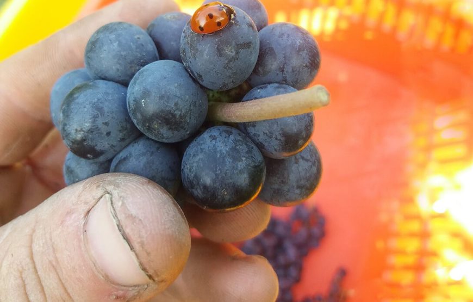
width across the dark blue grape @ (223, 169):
0.6 inches
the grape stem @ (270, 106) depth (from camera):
3.2 inches
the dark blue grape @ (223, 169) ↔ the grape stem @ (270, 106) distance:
0.6 inches
